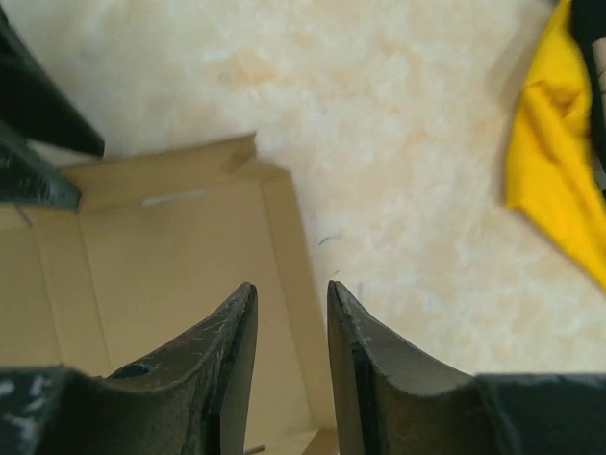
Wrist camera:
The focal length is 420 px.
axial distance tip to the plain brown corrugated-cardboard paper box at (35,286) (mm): 74
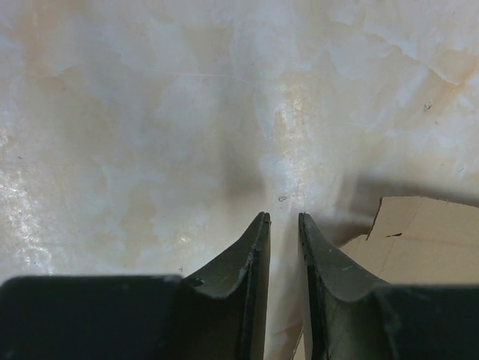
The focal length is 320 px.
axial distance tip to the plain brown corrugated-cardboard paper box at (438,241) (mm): 31
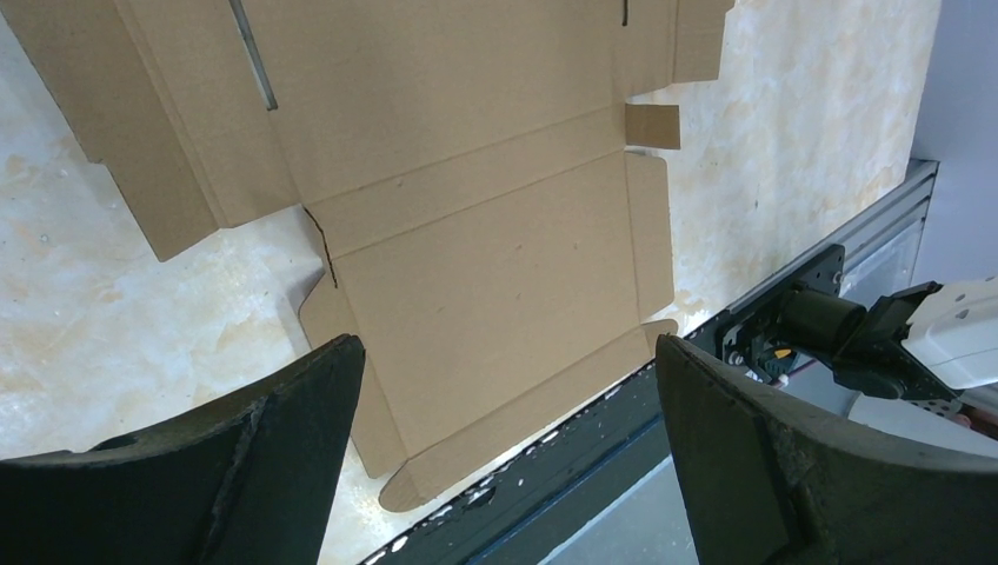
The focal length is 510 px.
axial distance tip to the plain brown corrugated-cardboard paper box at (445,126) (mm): 139
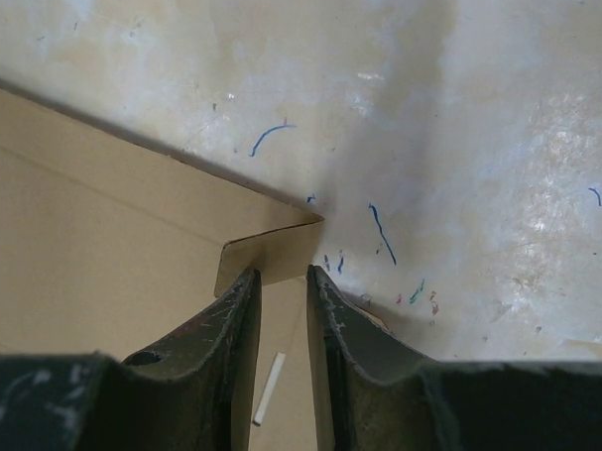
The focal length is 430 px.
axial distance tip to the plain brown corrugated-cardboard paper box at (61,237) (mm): 41
